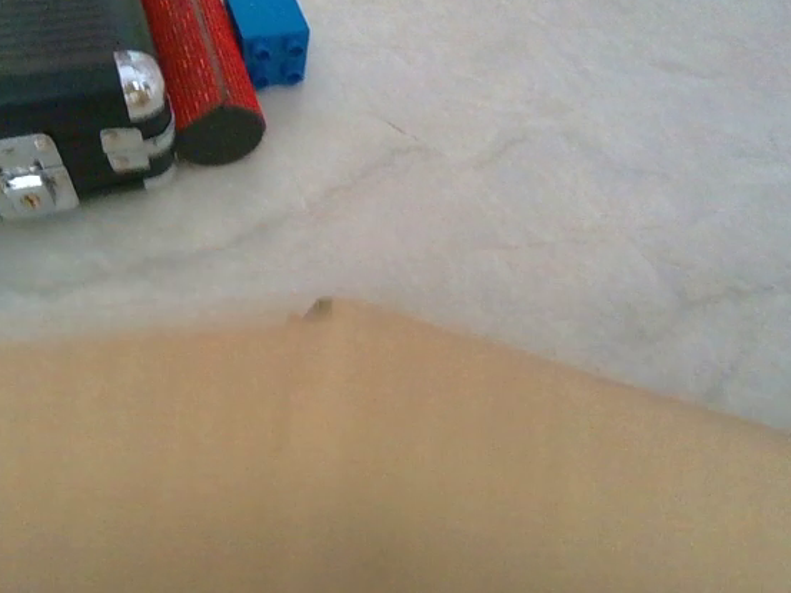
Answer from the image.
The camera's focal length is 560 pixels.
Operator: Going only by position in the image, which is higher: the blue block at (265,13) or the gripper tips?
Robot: The blue block at (265,13) is higher in the image.
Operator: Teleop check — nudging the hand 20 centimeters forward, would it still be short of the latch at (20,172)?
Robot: no
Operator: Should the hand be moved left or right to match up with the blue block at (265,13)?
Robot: Looks like left.
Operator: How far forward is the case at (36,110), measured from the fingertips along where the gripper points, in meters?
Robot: 0.109 meters more.
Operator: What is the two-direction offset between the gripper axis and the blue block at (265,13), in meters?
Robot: It's 0.039 meters to the left and 0.058 meters up in the gripper's frame.
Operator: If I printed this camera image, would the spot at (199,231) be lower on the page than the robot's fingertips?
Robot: No.
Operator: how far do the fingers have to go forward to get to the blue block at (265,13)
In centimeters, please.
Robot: 21.0 centimeters from the fingertips.
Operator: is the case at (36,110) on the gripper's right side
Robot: no
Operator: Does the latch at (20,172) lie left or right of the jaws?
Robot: Left.
